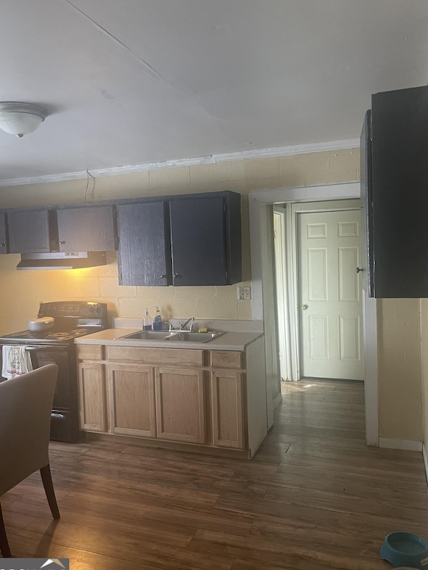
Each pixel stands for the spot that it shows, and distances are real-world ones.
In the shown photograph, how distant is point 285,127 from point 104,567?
9.13ft

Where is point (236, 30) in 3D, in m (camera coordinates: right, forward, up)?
(0.09, 1.77, 0.96)

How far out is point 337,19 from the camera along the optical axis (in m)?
1.73

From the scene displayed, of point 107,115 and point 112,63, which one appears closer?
point 112,63

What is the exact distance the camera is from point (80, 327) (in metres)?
4.48

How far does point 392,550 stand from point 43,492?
2189 mm

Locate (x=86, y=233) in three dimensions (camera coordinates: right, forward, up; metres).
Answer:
(-1.13, 4.15, 0.46)

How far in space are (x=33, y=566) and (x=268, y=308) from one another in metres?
2.58

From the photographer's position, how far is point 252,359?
12.0 ft

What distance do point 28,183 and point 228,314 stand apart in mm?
2461

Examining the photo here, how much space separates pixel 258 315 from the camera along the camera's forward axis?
399cm

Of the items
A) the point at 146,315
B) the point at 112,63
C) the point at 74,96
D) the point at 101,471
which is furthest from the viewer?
the point at 146,315

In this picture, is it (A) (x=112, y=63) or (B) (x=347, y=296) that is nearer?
(A) (x=112, y=63)

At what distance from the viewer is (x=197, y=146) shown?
3.63m

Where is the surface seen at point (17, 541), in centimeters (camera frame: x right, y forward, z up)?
(-108, 259, -141)

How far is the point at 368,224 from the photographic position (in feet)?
5.18

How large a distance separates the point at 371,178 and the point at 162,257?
249 cm

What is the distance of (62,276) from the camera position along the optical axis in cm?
469

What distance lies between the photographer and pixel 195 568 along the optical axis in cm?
235

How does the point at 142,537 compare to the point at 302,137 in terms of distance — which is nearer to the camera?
the point at 142,537

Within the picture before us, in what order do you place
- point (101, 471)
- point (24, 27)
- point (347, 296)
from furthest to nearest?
1. point (347, 296)
2. point (101, 471)
3. point (24, 27)

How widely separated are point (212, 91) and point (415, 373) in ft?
8.25

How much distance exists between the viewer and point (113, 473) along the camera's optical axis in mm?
3393
